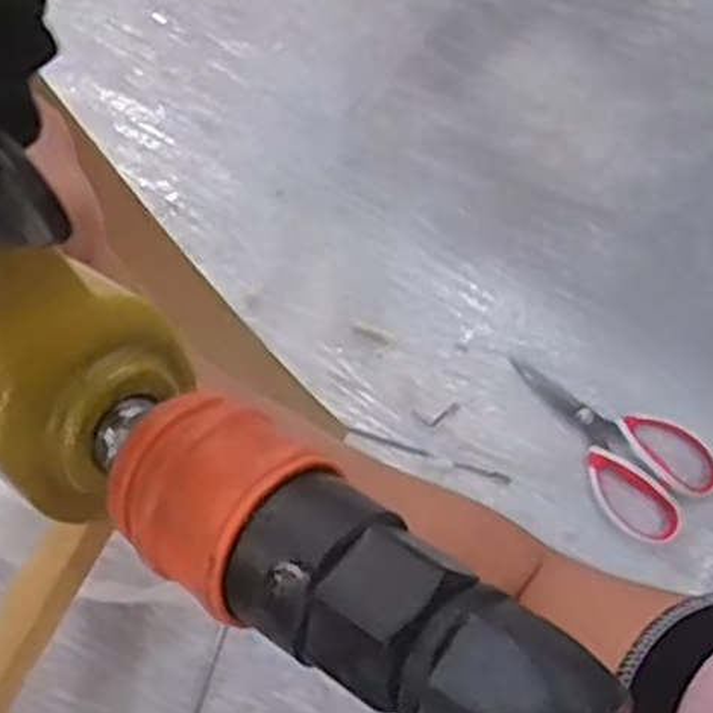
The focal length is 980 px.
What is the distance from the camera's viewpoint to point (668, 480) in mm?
805

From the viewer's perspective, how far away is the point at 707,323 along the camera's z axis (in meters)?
0.847

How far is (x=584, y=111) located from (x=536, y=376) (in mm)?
251

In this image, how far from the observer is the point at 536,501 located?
79.6 centimetres

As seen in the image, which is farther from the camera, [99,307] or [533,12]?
[533,12]

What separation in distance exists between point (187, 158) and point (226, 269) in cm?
10.5

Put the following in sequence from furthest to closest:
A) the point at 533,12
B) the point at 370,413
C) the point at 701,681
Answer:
the point at 533,12 → the point at 370,413 → the point at 701,681

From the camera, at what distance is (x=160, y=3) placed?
0.894 meters

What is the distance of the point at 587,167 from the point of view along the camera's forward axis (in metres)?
0.876

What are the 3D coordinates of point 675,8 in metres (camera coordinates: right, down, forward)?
(0.292, -0.318, 0.916)

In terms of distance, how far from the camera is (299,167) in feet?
2.786

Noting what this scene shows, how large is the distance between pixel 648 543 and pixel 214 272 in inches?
16.84

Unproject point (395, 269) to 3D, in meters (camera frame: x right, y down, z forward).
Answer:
(0.033, -0.074, 0.837)

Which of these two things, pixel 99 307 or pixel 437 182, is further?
pixel 437 182

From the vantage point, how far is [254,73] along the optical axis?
868mm

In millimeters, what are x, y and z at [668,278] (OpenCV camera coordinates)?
(269, -67, 855)

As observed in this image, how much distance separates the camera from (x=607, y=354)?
82.7 cm

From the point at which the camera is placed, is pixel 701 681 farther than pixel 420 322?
No

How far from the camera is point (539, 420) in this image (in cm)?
81.3

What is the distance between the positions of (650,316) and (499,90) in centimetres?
24.0

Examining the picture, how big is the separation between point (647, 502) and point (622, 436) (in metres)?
0.058

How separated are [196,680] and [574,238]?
0.485 metres

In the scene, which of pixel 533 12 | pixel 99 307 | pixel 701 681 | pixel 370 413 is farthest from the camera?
pixel 533 12
